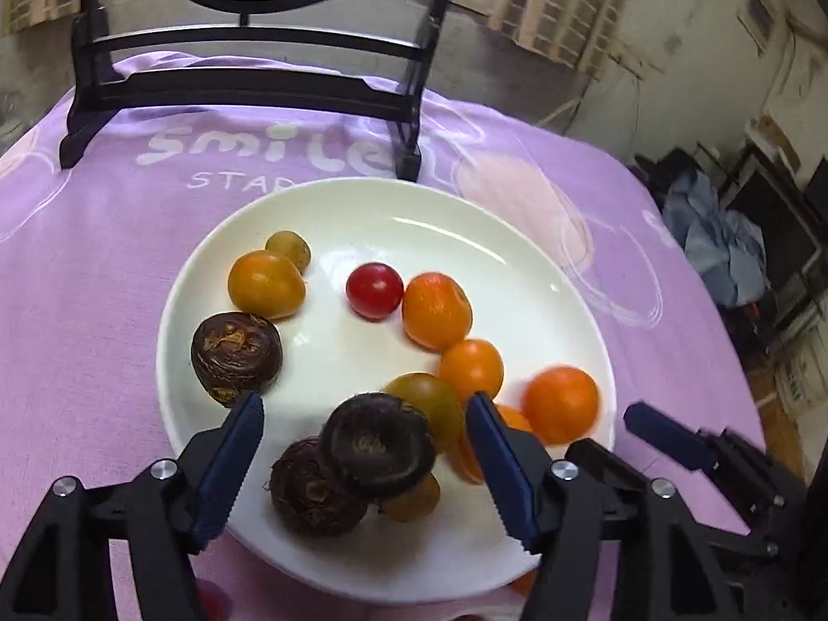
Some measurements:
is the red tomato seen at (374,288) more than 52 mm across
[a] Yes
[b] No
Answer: [b] No
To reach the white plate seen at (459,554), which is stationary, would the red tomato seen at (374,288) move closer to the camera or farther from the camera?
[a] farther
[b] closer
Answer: [b] closer
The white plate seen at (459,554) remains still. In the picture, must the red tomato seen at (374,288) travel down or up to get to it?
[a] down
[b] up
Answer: [a] down
